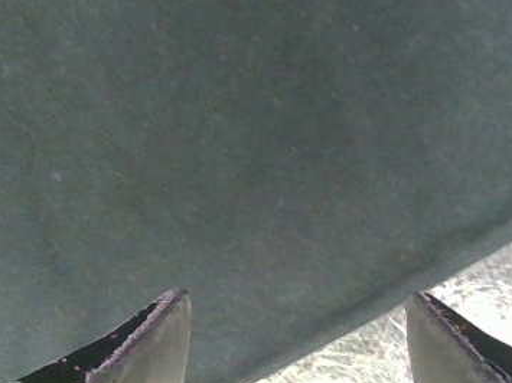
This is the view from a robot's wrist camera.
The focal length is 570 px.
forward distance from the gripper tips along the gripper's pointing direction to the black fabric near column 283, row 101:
42 mm
